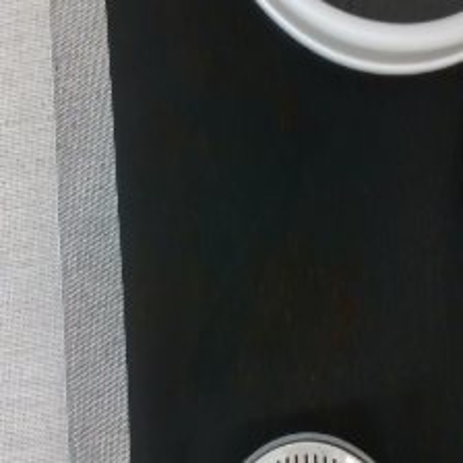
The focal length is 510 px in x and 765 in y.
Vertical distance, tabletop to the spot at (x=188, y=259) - 0.0 cm.
